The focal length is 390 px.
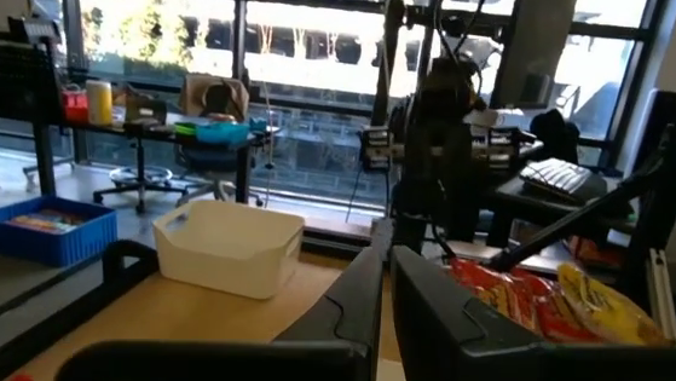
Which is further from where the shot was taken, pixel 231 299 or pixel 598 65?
pixel 598 65

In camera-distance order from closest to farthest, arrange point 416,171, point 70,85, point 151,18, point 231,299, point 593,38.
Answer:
point 416,171, point 231,299, point 70,85, point 593,38, point 151,18

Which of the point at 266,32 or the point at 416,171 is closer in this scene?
the point at 416,171

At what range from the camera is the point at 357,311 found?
0.068 m

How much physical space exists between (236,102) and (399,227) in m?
2.764

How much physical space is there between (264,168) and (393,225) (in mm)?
2182

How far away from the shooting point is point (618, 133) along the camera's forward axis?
291.8 centimetres

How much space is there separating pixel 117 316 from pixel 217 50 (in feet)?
10.379

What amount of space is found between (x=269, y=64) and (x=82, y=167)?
1.907 metres

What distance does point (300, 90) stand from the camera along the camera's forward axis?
127.53 inches

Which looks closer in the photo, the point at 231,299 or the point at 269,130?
the point at 231,299

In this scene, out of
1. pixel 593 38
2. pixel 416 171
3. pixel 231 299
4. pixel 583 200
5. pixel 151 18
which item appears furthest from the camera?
pixel 151 18

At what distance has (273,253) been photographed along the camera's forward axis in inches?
20.25

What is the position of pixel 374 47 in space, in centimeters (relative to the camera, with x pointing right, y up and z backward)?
(28.4, 111.5, -305.6)

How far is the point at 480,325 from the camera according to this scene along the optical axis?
0.062 metres

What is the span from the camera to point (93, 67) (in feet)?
11.162

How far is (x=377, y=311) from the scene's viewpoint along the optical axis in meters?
0.071

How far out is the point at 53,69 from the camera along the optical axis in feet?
6.158

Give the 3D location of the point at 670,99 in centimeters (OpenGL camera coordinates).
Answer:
(184.2, 50.2, -210.5)

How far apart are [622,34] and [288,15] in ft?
8.185

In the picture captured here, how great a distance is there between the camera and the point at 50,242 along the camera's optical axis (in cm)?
204.4

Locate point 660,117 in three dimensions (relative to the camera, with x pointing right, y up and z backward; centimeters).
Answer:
(179.7, 40.4, -211.6)

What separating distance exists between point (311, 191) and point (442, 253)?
109.31 inches
